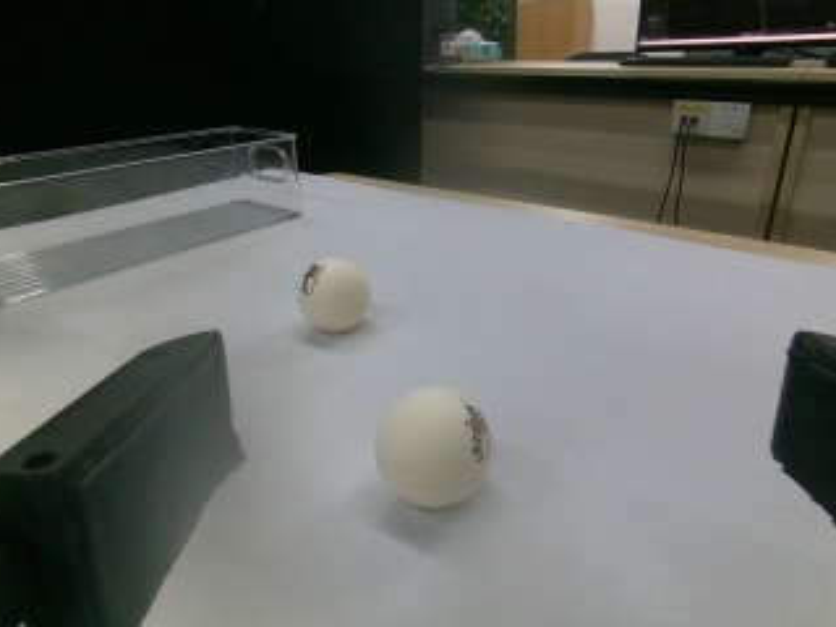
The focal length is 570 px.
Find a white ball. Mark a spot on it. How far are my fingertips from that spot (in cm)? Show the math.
Where the fingertips would meet: at (493, 346), depth ≈ 11.2 cm
White ball: at (333, 296), depth ≈ 29.3 cm
Forward = object depth − fingertip depth = 29.3 − 11.2 = 18.1 cm
Right of the fingertips ≈ -6.8 cm
Down from the fingertips ≈ -1.5 cm
Distance = √(forward² + right² + down²) = √(18.1² + (-6.8)² + (-1.5)²) = 19.4 cm
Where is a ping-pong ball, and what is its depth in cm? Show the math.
Location: (432, 432)
Edge pixels: (433, 387), (433, 505)
Apparent span = 505 − 387 = 118 px
Real span ≈ 3.7 cm
Depth = focal length × real span / apparent span = 570 × 3.7 / 118 = 17.9 cm
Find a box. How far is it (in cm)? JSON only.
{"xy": [43, 220], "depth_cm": 35.1}
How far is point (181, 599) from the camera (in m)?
0.164
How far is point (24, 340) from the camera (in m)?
0.311
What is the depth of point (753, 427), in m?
0.231
